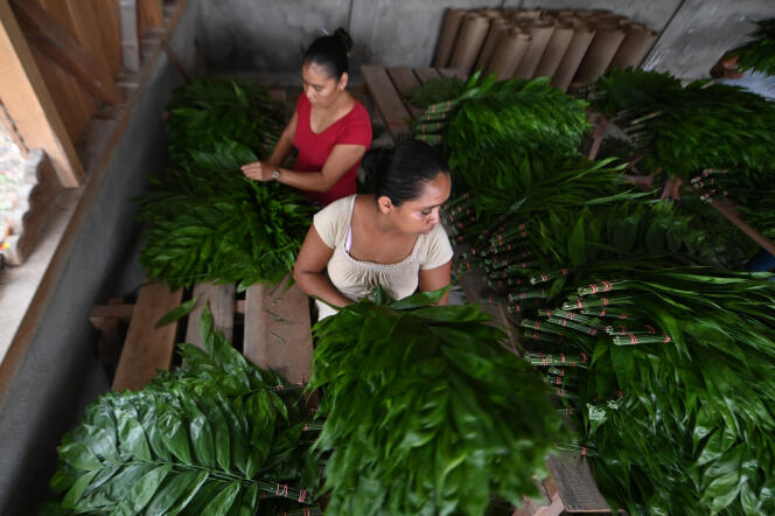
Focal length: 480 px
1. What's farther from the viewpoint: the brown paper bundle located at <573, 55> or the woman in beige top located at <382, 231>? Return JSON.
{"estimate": "brown paper bundle"}
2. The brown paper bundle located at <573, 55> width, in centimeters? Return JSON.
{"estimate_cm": 12.2}
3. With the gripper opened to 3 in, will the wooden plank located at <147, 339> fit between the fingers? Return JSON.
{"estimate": false}
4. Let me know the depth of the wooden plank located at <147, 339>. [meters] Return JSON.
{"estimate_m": 1.551}
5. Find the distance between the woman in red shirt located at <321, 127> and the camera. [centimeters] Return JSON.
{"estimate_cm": 174.2}
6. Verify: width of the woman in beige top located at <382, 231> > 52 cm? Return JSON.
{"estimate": false}
